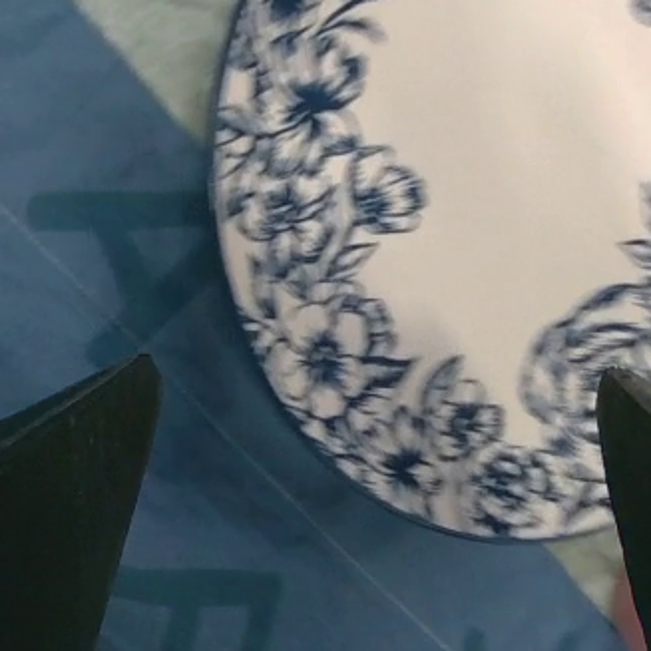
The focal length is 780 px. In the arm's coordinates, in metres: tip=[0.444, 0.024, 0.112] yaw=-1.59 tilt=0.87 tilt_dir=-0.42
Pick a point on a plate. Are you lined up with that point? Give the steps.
Plate: pixel (530, 148)
Spot straight below the gripper: (294, 337)
Offset right in the image ≈ 0.077 m
Offset up in the image ≈ 0.051 m
Image right, in the arm's axes = (cos(yaw), sin(yaw)) = (cos(-1.59), sin(-1.59)) = (-0.019, -1.000)
Image up, in the arm's axes = (-sin(yaw), cos(yaw)) = (1.000, -0.019)
Move = offset right × image right + offset up × image up = 0.077 × (-0.019, -1.000) + 0.051 × (1.000, -0.019) = (0.050, -0.078) m
Target = tip + move = (0.444, 0.024) + (0.050, -0.078) = (0.494, -0.054) m
Distance to move = √(0.050² + (-0.078)²) = 0.093 m
Lined up (within 0.02 m)? 0.093 ≥ 0.02, so no
